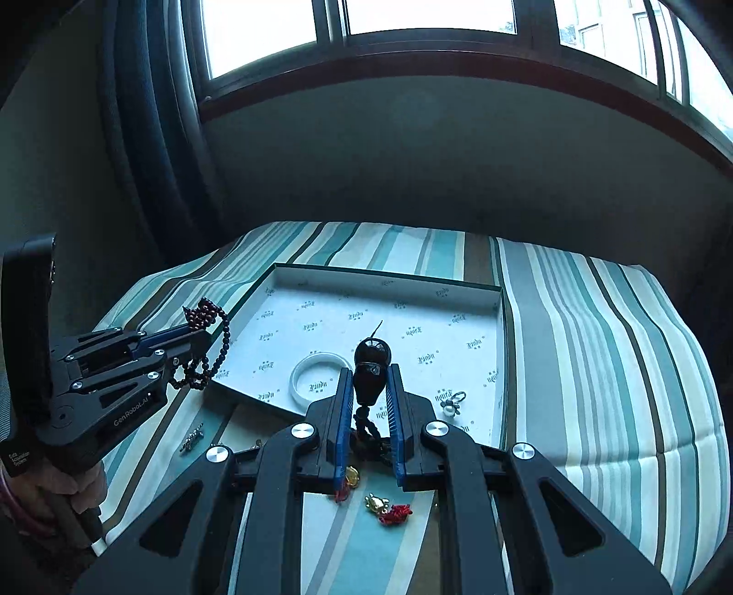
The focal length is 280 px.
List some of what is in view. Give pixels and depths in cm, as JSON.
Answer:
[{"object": "black bead pendant", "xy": [372, 354], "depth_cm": 12.2}, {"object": "red knot charm", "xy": [395, 514], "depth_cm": 17.4}]

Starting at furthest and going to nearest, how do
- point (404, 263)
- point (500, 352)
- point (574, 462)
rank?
point (404, 263), point (500, 352), point (574, 462)

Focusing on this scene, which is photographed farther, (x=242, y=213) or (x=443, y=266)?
(x=242, y=213)

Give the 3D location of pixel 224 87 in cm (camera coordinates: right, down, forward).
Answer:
(-49.6, -75.4, 64.2)

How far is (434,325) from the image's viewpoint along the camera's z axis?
12.98 inches

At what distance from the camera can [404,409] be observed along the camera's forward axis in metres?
0.086

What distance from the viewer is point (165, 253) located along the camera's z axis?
30.48 inches

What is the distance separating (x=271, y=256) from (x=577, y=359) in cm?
53.9

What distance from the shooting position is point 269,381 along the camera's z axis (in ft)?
0.954

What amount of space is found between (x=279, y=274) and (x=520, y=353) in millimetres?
353

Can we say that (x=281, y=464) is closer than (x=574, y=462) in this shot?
Yes

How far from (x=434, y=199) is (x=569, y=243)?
0.425 m

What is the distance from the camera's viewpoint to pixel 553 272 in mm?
409

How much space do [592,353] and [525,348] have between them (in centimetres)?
9.8

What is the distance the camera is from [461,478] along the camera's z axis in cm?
5.6

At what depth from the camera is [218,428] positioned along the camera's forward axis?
251mm

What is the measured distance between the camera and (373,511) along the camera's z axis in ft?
0.611

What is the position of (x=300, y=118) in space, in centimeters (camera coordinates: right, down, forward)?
(-19.1, -52.6, 63.7)
